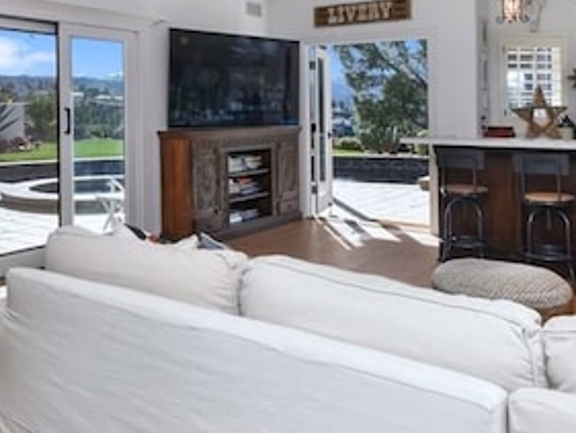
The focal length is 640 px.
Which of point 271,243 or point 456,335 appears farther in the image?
point 271,243

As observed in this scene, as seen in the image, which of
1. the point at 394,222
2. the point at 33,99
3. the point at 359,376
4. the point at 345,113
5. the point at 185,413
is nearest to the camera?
the point at 359,376

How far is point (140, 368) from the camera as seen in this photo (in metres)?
1.76

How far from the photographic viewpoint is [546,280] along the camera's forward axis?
3195mm

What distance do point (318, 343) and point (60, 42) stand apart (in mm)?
4283

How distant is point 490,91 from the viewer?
6.94 m

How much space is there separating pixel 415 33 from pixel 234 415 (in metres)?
5.62

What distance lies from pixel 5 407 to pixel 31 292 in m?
0.44

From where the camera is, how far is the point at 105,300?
6.04ft

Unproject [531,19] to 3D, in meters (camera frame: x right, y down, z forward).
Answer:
(2.67, -2.16, 6.81)

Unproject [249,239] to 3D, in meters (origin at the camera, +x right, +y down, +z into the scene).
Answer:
(-0.39, 0.20, 6.41)

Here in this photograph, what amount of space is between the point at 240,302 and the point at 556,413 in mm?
874

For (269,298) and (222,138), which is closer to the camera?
(269,298)

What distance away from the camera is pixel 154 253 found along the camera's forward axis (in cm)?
198

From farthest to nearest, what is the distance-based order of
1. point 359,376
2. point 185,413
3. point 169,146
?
point 169,146 → point 185,413 → point 359,376

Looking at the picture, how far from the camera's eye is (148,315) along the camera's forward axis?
174cm

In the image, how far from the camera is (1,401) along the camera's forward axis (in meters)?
2.21

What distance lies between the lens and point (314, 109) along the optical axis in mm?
7360

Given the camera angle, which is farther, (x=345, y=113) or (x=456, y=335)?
(x=345, y=113)

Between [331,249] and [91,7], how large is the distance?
2981 millimetres

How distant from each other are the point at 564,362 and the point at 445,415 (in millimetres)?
260

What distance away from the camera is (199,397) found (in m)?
1.64

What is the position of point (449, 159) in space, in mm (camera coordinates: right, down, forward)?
(1316, -481, 5198)
